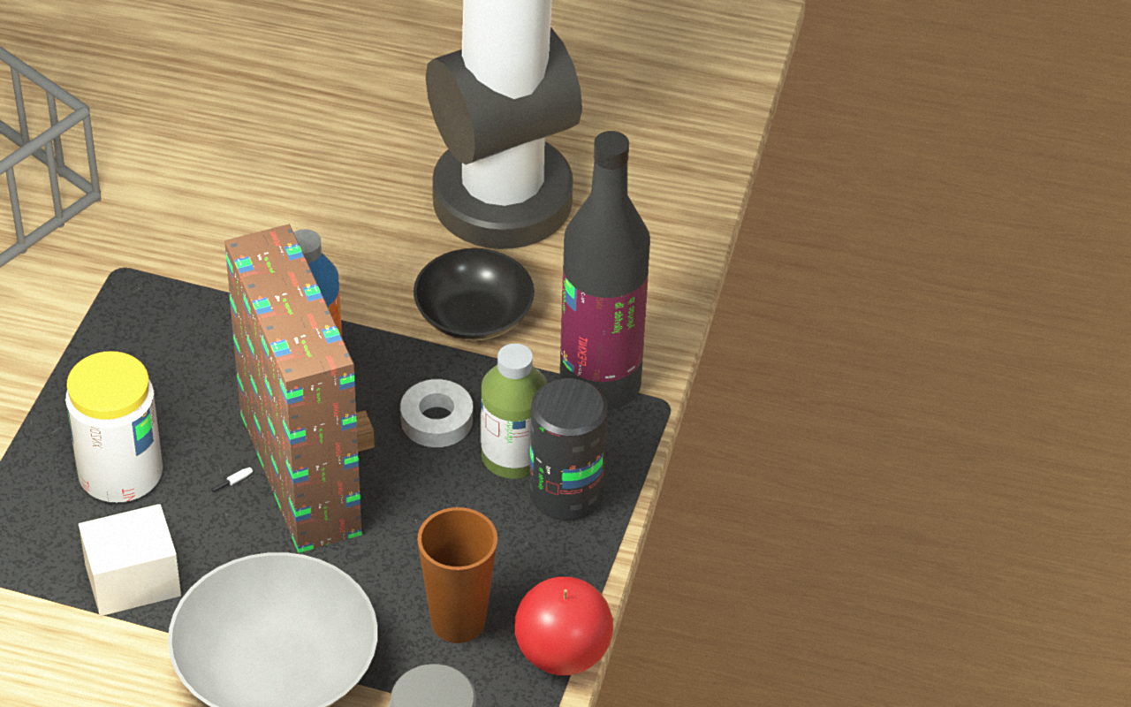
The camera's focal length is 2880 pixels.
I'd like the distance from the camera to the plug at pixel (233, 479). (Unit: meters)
2.56
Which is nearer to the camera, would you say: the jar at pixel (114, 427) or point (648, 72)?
jar at pixel (114, 427)
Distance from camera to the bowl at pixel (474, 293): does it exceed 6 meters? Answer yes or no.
no
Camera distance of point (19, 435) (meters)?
2.60
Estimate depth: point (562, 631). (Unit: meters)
2.38
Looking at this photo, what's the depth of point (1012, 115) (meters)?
3.89
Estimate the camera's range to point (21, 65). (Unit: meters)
2.75
